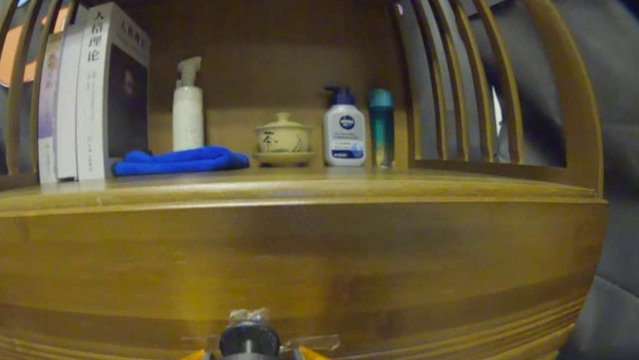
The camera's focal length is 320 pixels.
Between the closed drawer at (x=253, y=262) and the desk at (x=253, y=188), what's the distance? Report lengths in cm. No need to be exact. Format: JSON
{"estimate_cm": 4}
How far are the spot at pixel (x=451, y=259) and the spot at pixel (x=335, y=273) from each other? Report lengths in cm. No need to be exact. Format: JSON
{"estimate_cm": 6}
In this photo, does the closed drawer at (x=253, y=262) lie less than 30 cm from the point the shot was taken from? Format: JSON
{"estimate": true}
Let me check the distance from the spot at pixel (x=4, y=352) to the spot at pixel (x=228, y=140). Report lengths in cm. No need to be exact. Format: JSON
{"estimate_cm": 43}
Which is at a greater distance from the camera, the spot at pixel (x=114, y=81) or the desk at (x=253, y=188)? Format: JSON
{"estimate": "spot at pixel (x=114, y=81)"}
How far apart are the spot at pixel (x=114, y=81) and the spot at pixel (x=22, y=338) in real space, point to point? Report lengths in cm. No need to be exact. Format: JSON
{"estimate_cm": 34}
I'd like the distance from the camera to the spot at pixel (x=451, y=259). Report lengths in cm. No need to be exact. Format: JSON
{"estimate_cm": 14}
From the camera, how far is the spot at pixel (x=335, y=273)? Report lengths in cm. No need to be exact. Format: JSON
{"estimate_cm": 13}
